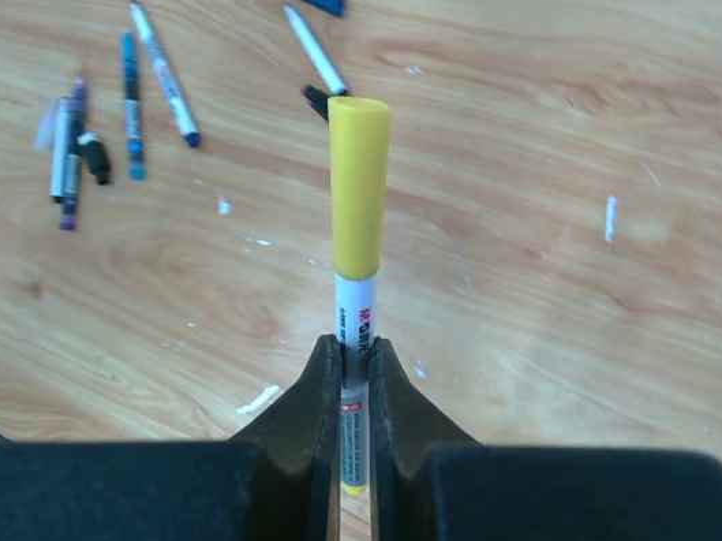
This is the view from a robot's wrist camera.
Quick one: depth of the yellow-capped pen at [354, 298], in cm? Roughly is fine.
Approx. 13 cm

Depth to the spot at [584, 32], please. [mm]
Approx. 325 mm

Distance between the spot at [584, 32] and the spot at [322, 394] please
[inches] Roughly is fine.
Approx. 12 in

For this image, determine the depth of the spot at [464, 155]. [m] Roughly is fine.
Approx. 0.34 m

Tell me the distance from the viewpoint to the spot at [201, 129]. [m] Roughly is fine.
Approx. 0.39 m

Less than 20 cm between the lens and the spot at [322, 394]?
Yes

